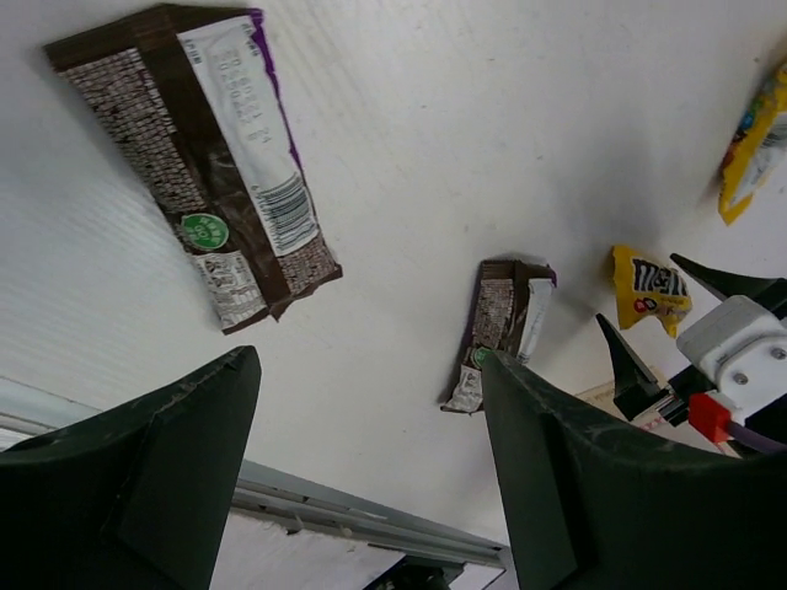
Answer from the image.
Query: How far must you still advance to be level with the yellow candy pack @ (648, 288), in centimeters?
Result: 16.4 cm
Query: Estimate how far the yellow candy pack @ (648, 288) sits to the left or right of the gripper tips. I need it in centimeters.
Result: right: 21.0 cm
